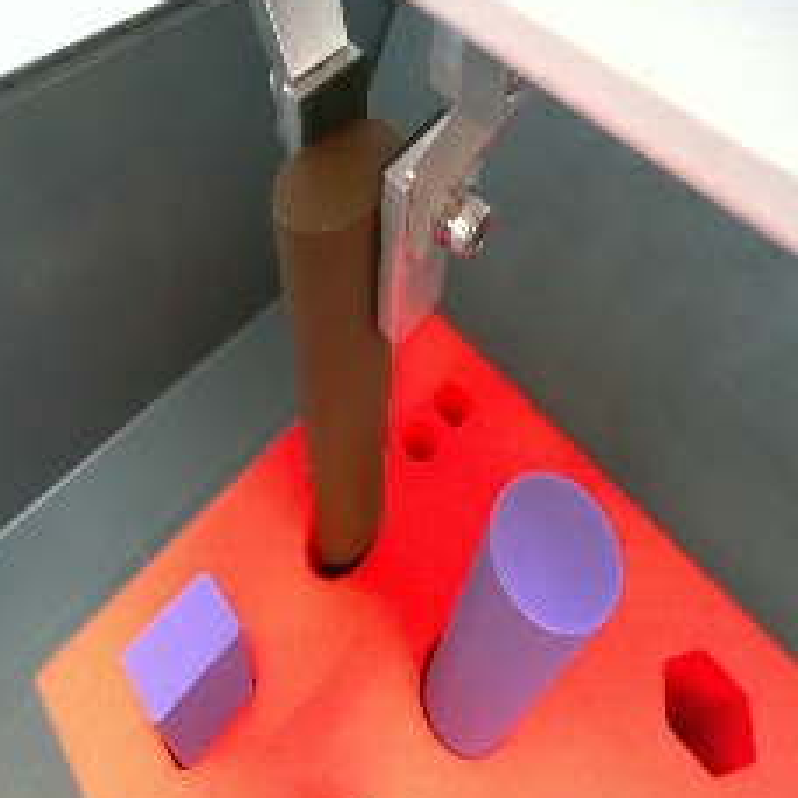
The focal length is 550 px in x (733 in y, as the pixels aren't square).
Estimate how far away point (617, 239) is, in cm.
28.7
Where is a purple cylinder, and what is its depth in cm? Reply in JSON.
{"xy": [544, 575], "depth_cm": 13.2}
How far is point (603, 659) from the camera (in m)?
0.221
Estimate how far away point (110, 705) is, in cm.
20.8
